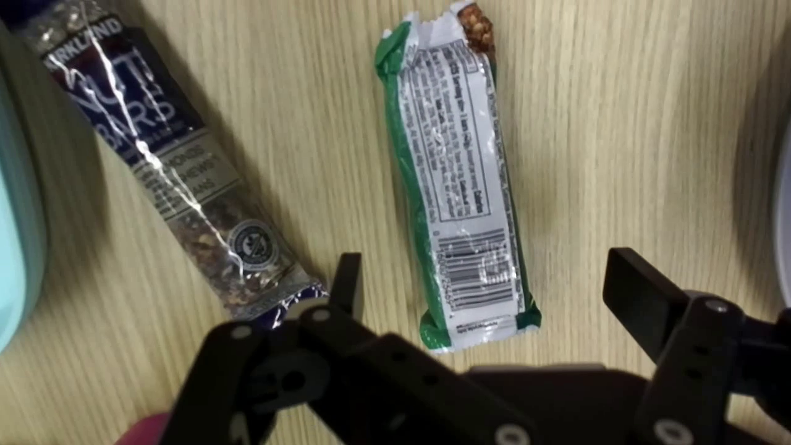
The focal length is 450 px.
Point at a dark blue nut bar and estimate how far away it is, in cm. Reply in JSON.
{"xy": [161, 154], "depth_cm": 16.1}
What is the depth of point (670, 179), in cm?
18.8
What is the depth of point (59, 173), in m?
0.18
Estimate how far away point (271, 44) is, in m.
0.17
